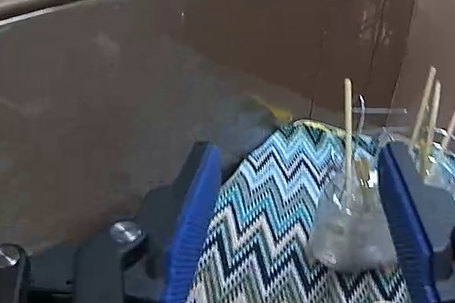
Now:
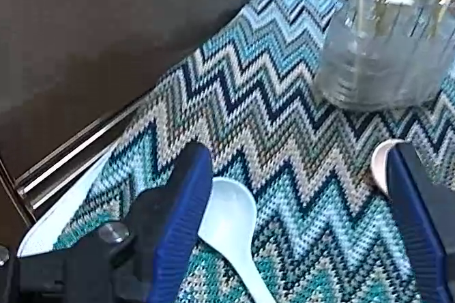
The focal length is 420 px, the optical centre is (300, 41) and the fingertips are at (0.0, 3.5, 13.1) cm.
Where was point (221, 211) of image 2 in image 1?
out of view
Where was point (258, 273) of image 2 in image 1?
out of view
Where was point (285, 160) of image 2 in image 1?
out of view
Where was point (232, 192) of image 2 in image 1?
out of view
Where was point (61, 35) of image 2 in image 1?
[64, 196]
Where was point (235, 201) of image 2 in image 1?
out of view
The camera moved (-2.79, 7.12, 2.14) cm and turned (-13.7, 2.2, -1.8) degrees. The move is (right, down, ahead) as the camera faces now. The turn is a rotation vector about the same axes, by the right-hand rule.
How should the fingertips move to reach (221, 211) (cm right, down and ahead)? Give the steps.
In image 1: out of view, so can't triangulate
Depth ≈ 28.0 cm
Right of the camera ≈ -5.6 cm
Down from the camera ≈ 12.2 cm
Offset = (right, down, depth) − fingertips = (-5.6, 12.2, 28.0) − (0.0, 3.5, 13.1) = (-5.6, 8.7, 14.9) cm
Would closing now pinch that exact spot? no
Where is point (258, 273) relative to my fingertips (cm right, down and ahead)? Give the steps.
In image 1: out of view, so can't triangulate
Depth ≈ 25.2 cm
Right of the camera ≈ -2.8 cm
Down from the camera ≈ 15.7 cm
Offset = (right, down, depth) − fingertips = (-2.8, 15.7, 25.2) − (0.0, 3.5, 13.1) = (-2.8, 12.2, 12.1) cm
Would closing now pinch that exact spot? no
